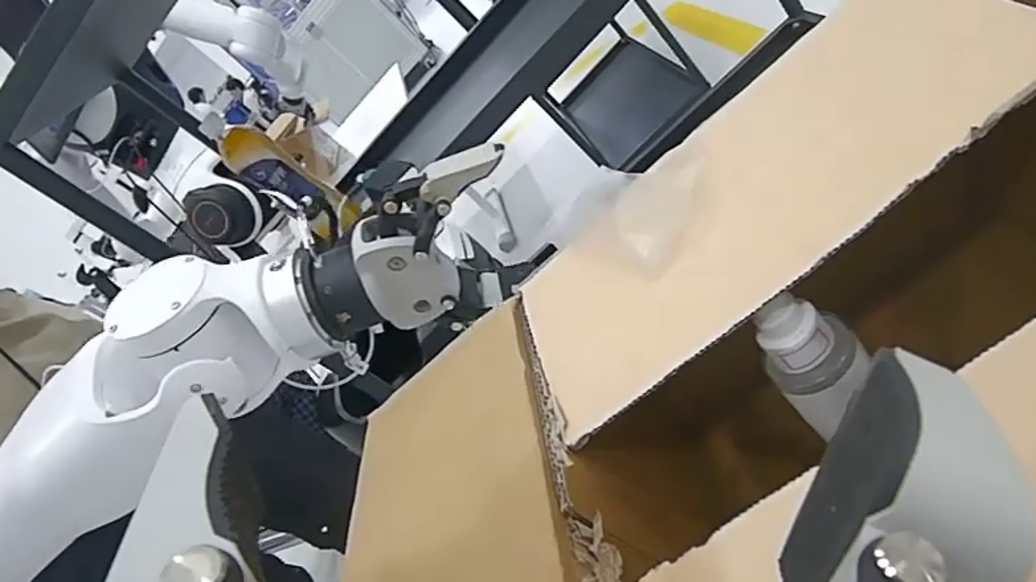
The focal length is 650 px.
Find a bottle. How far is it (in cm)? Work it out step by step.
Position in the image: (814, 359)
Endpoints: (779, 388), (847, 327)
Span in pixels = sqrt((847 - 779)**2 + (388 - 327)**2) = 91 px
True span ~ 3.7 cm
Distance from the camera = focal length * true span / span in pixels = 650 * 3.7 / 91 = 26.4 cm
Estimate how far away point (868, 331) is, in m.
0.343
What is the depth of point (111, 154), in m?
1.275
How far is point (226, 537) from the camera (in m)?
0.083
